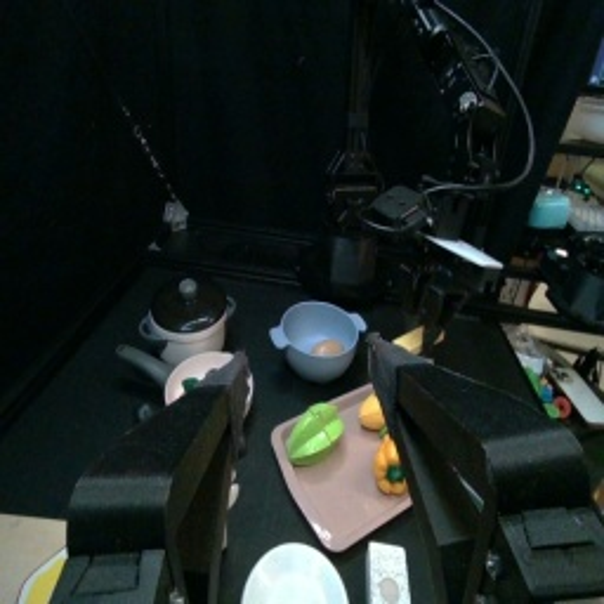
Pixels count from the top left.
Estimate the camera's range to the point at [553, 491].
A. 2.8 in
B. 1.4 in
A. 2.8 in
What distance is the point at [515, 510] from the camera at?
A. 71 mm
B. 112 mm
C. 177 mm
A. 71 mm
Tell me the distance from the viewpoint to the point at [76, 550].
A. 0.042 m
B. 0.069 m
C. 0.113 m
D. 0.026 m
B. 0.069 m
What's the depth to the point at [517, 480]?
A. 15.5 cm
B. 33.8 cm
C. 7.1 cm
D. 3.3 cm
C. 7.1 cm
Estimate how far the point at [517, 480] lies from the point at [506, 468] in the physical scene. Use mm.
3 mm
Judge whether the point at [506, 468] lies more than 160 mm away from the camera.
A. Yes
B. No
B. No
